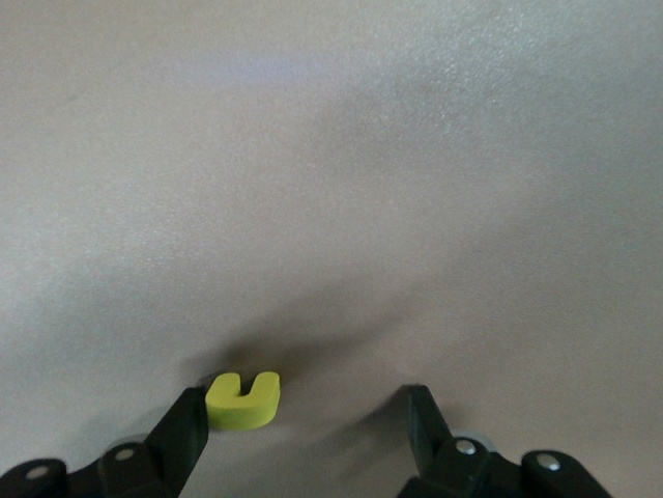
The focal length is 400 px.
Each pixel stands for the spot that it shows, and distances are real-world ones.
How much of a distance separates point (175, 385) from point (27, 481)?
0.198 ft

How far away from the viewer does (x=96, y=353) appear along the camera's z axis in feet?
0.499

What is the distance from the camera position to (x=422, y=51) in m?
0.134

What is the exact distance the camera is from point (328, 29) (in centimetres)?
13.3

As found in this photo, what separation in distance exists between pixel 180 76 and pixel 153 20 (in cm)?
2.0

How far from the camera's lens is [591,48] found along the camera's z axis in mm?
133

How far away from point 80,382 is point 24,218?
0.214 feet

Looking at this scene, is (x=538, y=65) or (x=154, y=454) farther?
(x=538, y=65)

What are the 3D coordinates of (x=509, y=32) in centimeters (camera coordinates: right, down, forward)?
(5.9, -7.3, 13.3)

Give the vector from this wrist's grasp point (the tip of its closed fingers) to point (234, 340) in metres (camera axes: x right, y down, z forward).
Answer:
(-0.026, -0.026, -0.013)

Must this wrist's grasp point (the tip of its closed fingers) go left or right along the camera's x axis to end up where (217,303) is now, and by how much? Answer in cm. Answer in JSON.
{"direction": "left", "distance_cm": 3.2}

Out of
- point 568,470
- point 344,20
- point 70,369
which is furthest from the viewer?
point 70,369

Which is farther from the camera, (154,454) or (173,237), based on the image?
(173,237)

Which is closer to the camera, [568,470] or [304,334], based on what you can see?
[568,470]

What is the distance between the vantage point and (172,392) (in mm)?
155

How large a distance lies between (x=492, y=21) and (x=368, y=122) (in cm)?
5.2

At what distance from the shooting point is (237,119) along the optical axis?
13.8 cm

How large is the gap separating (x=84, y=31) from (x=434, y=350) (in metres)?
0.165

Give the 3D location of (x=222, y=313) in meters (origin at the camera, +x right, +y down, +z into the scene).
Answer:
(-0.042, 0.023, 0.149)

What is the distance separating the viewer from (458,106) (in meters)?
0.136

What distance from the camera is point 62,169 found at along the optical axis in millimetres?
141

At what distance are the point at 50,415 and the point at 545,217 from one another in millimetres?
203

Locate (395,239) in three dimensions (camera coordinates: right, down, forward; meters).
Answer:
(0.022, -0.004, 0.144)

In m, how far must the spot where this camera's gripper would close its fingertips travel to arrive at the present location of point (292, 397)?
0.011

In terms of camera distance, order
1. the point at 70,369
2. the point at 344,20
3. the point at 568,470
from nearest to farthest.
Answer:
the point at 568,470, the point at 344,20, the point at 70,369

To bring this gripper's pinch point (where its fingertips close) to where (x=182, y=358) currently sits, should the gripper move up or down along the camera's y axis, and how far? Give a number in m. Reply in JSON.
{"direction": "up", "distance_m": 0.019}

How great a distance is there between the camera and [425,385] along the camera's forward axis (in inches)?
5.96
